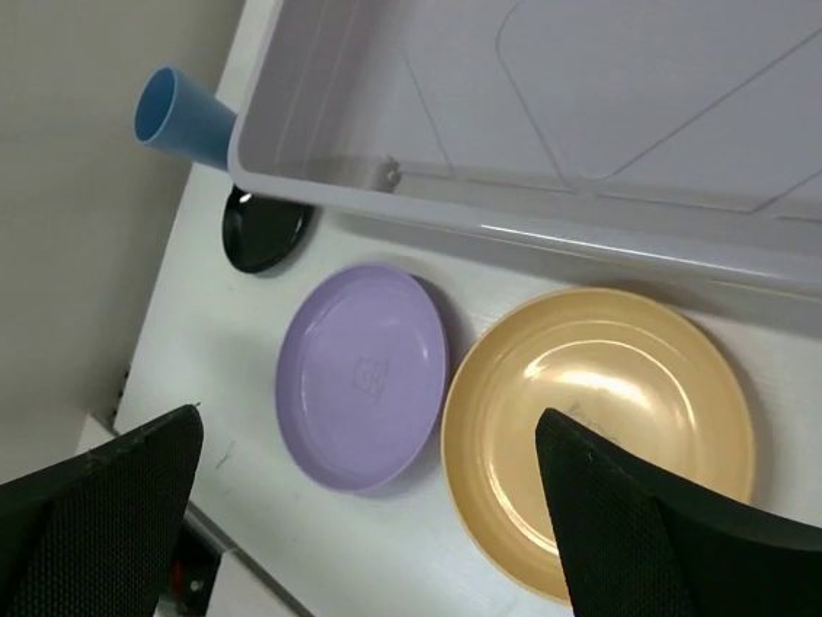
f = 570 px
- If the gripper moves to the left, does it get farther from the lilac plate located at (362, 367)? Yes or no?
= no
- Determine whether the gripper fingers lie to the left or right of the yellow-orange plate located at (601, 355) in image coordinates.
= left
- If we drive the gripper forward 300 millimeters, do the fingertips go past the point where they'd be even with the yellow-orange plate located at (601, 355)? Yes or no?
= yes
